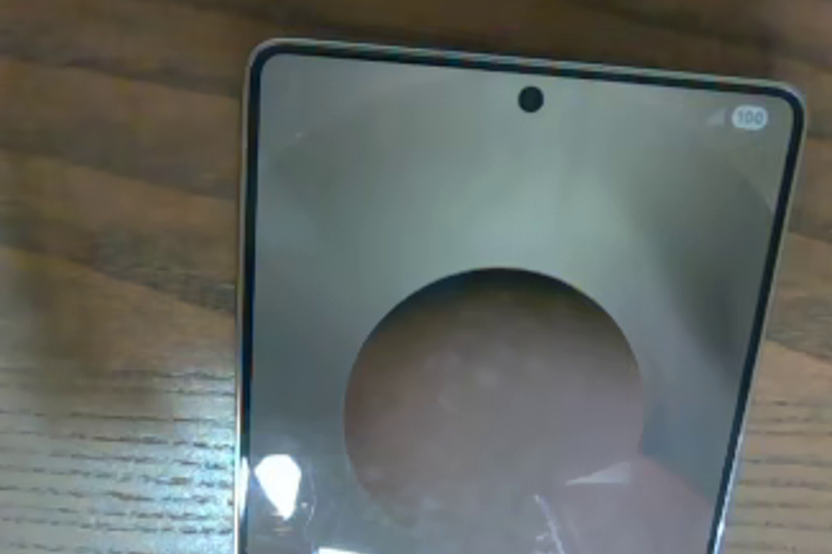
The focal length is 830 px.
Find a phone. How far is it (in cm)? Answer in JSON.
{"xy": [514, 213], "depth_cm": 12.3}
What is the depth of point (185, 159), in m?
0.12
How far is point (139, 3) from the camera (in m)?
0.12
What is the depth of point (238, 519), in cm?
13.8
